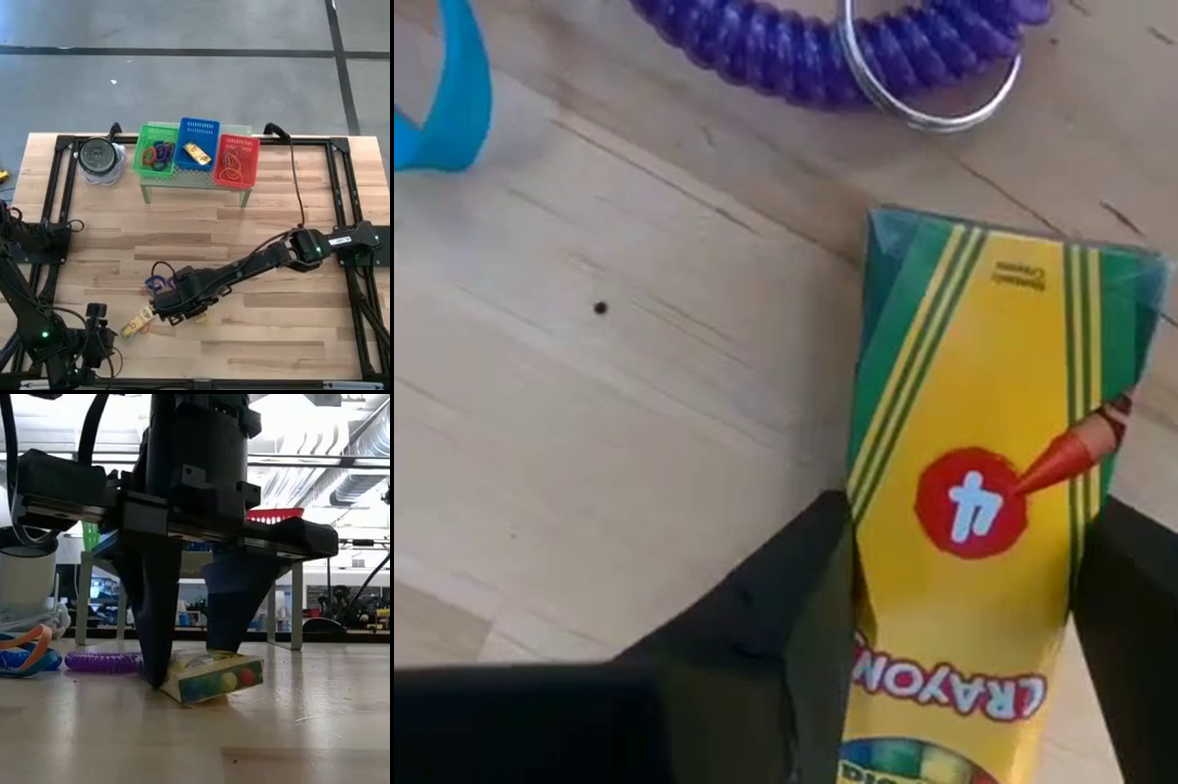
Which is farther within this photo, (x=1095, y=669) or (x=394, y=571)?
(x=394, y=571)

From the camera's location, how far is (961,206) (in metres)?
0.090

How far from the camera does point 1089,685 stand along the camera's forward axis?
0.111 meters

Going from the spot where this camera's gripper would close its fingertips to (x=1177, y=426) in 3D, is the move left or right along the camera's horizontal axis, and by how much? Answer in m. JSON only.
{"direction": "right", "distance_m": 0.027}

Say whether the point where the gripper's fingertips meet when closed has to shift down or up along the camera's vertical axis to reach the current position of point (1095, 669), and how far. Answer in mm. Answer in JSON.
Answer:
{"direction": "down", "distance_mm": 17}

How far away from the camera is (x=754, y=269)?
0.097m

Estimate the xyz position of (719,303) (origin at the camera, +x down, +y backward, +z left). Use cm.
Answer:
(-1.2, -10.0, 0.9)

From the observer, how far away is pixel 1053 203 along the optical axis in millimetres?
87

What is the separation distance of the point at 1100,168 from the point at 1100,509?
44 mm

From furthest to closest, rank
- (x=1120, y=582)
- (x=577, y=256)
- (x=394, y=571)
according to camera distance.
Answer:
(x=394, y=571), (x=577, y=256), (x=1120, y=582)

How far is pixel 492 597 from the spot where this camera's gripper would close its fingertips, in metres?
0.079

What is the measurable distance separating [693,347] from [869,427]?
30 mm

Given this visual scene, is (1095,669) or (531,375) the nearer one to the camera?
(1095,669)

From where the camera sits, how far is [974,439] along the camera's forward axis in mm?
83

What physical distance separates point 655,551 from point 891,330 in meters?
0.055

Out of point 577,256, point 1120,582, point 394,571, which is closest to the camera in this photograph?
point 1120,582

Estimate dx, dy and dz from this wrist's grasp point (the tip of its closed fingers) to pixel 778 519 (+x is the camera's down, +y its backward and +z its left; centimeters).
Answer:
(0.1, -0.4, 3.0)

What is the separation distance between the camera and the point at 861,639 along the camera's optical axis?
9.3 centimetres

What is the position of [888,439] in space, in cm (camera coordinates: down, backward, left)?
(0.6, -8.6, -1.3)

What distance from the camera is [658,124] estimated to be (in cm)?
9.3

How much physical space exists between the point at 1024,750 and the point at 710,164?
89 mm

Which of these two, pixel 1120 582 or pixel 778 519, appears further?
pixel 778 519

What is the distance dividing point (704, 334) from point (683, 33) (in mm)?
38

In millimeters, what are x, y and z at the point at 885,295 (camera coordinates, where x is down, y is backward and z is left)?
(-12, -83, -12)

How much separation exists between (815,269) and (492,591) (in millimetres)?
75

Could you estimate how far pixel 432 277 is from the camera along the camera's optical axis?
0.345 feet

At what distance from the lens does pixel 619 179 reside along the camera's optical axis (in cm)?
9.6
